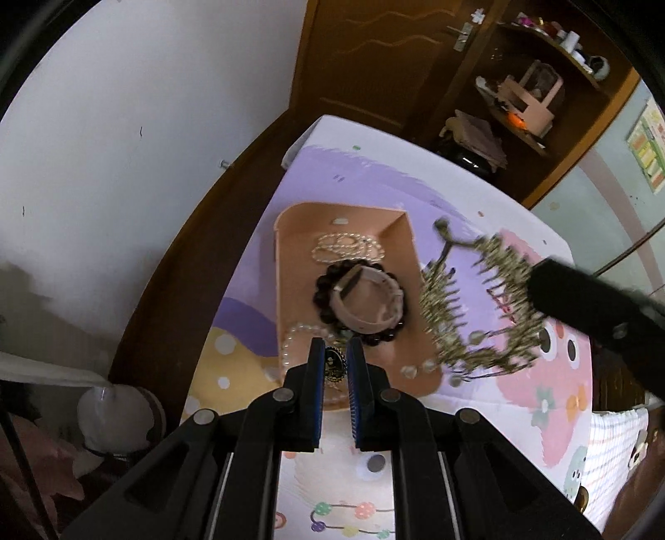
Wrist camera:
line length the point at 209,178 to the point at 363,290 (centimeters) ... 97
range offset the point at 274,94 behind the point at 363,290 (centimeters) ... 83
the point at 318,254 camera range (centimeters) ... 26
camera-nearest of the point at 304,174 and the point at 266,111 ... point at 304,174
